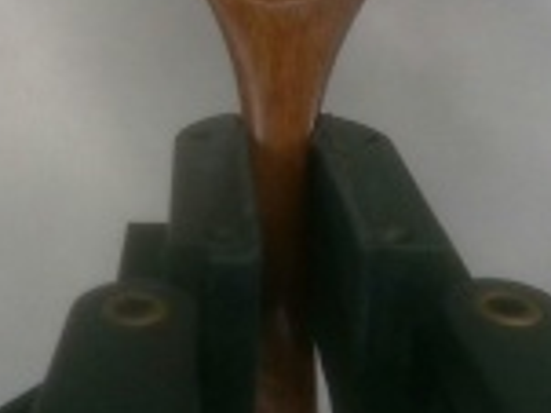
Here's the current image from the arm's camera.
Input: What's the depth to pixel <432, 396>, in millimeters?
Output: Maybe 73 mm.
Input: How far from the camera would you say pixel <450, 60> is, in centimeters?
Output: Roughly 16 cm.
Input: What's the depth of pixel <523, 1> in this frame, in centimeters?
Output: 16 cm.
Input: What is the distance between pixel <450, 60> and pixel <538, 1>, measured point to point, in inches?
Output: 1 in
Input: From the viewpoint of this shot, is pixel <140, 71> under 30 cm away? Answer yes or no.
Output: yes
